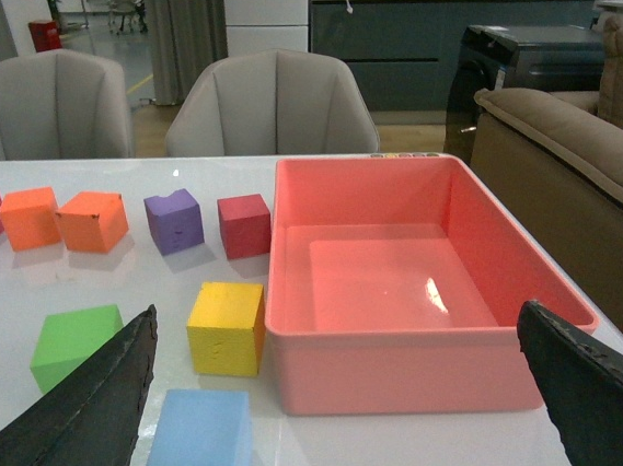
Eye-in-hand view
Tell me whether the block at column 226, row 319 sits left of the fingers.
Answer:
Yes
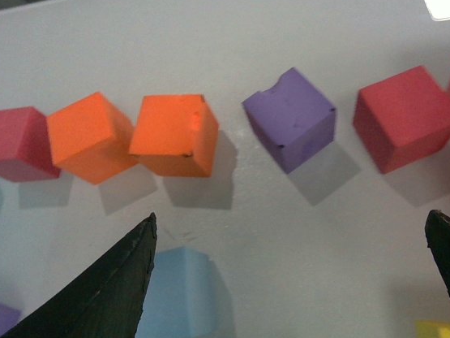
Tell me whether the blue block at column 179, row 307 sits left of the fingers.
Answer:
Yes
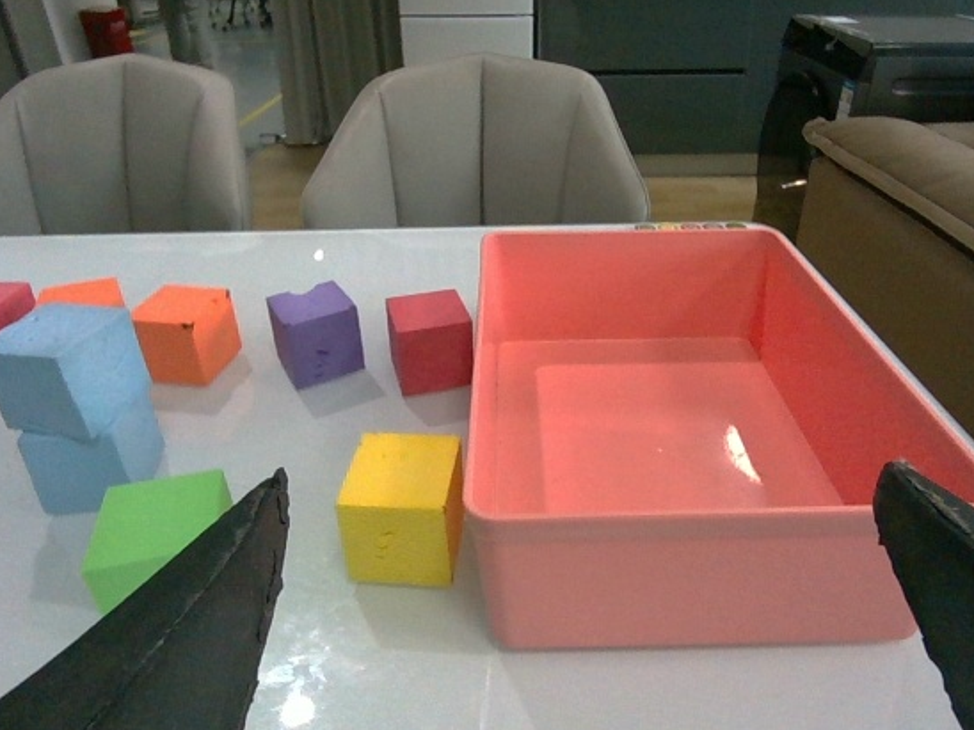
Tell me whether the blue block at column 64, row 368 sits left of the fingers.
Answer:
Yes
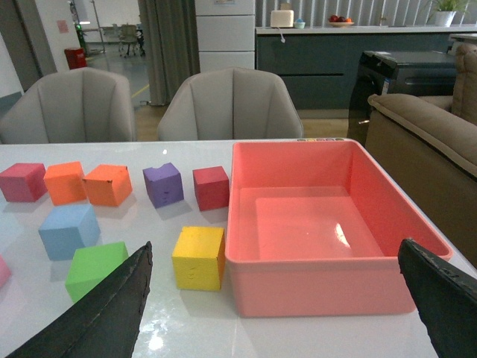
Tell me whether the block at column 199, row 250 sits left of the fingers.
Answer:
Yes
